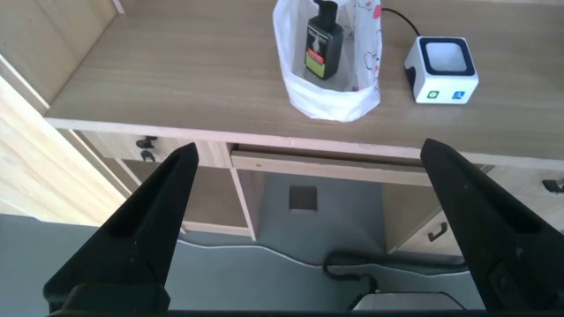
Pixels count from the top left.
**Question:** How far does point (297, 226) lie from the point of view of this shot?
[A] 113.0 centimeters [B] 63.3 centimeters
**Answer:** A

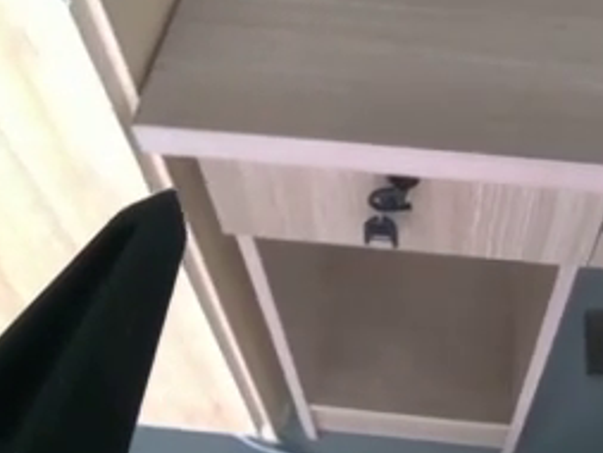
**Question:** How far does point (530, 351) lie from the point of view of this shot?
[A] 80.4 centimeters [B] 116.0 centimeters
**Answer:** A

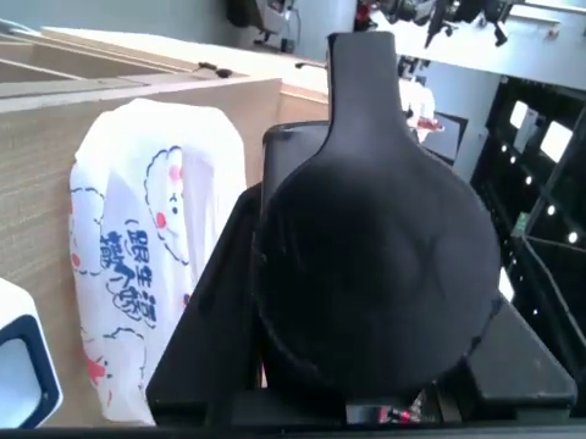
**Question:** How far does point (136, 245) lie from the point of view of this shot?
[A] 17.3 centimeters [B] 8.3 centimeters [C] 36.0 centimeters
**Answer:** C

